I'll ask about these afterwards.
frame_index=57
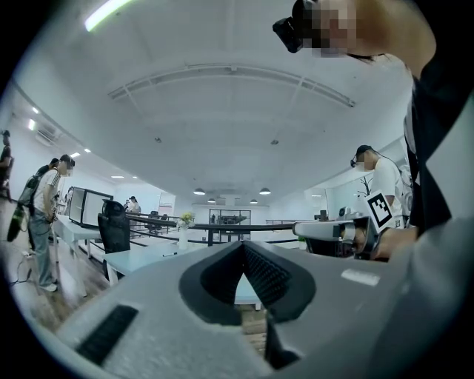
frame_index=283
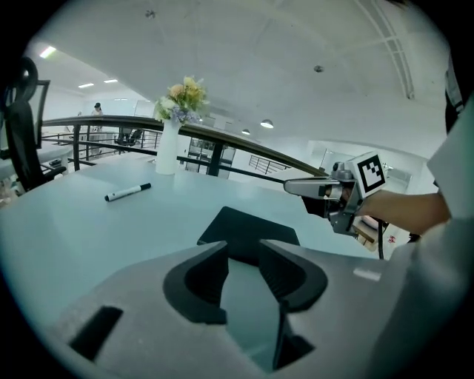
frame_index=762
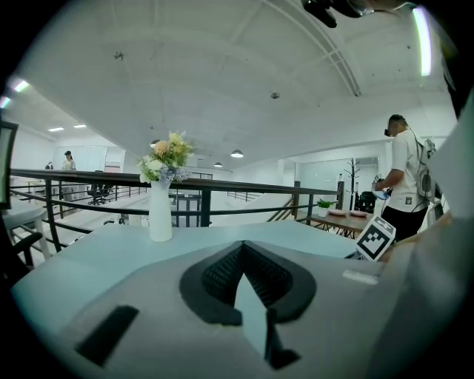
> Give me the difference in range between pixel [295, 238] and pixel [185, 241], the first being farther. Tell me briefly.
Pixel [295, 238] is 0.09 m farther back.
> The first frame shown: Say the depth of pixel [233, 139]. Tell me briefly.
About 3.42 m from the camera.
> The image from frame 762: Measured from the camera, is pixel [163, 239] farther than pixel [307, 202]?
no
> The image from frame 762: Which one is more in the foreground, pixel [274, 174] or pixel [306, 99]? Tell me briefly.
Pixel [306, 99] is closer.
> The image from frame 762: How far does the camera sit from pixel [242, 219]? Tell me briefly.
It's 2.39 m away.
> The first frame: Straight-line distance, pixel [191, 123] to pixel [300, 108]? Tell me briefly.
Roughly 2.92 m in a straight line.
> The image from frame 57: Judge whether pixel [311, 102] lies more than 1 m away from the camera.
yes
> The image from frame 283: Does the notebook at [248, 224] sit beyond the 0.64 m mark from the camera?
no
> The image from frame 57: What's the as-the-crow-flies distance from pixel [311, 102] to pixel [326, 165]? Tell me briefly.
About 1.74 m, straight-line.
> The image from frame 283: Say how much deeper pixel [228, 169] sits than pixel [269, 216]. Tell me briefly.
Pixel [228, 169] is farther by 0.47 m.
